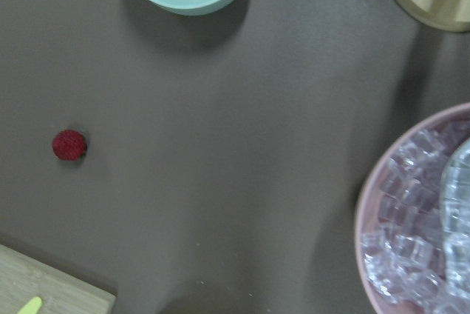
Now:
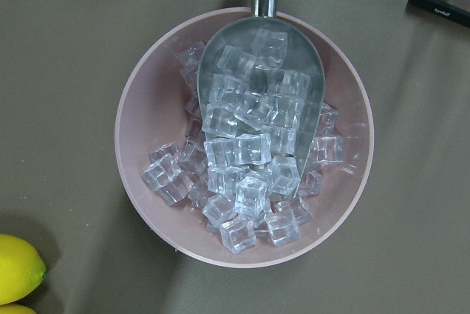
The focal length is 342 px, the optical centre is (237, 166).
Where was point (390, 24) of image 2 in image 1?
out of view
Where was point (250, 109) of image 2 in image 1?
out of view
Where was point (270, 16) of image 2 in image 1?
out of view
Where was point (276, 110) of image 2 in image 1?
out of view
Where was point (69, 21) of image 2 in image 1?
[241, 100]
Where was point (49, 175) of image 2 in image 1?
[225, 257]
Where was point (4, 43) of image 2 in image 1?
[174, 124]
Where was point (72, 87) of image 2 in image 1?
[247, 166]
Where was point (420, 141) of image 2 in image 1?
out of view
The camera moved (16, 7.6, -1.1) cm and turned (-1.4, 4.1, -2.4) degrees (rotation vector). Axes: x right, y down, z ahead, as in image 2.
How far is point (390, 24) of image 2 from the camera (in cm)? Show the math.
In image 1: out of view, so can't triangulate
Depth ≈ 35.3 cm
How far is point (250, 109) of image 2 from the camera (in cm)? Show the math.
In image 1: out of view, so can't triangulate
Depth ≈ 27.2 cm
